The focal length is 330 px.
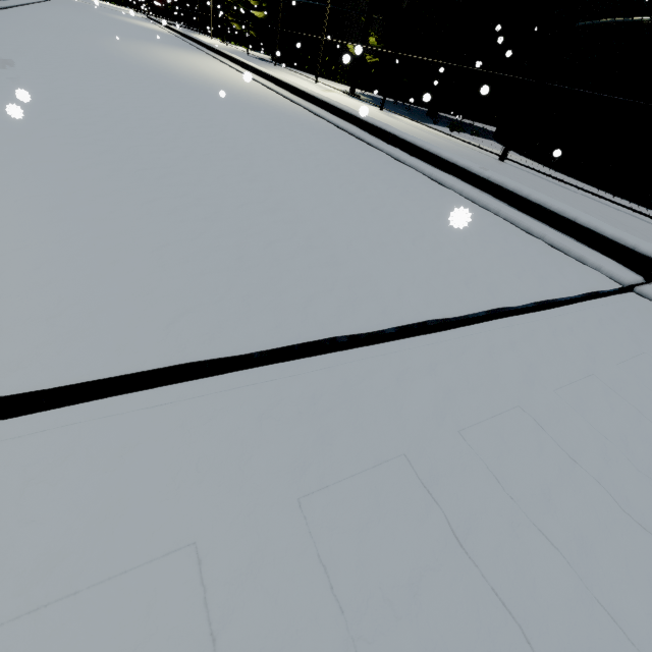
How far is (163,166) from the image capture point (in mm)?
2818

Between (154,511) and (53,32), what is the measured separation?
510 inches

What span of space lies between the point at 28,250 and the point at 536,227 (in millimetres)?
4469

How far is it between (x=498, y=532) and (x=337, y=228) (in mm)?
2182

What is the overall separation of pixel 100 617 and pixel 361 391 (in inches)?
39.0

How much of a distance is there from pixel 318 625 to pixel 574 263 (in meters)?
3.79

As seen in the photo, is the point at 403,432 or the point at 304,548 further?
the point at 403,432

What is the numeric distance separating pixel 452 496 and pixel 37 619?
3.62 feet

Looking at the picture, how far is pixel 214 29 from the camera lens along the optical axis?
32625 mm

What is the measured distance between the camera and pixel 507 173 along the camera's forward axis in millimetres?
6289

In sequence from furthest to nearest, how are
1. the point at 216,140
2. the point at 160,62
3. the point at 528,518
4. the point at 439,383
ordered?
1. the point at 160,62
2. the point at 216,140
3. the point at 439,383
4. the point at 528,518

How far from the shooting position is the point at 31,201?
6.31ft

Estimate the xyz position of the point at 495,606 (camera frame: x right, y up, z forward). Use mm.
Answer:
(457, -756, 878)

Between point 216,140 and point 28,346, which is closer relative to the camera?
point 28,346

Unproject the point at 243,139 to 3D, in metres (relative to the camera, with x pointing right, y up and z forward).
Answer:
(-1.05, 2.40, 4.19)

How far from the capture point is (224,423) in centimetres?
111

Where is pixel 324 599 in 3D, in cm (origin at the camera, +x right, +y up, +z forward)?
(0, -68, 81)

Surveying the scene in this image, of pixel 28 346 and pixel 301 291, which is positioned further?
pixel 301 291

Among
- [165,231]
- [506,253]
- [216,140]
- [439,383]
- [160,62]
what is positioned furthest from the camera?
[160,62]

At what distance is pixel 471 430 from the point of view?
1.33 metres

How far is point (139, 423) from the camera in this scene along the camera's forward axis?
1051mm

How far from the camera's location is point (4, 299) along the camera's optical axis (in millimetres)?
1312

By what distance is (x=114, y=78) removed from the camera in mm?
5438
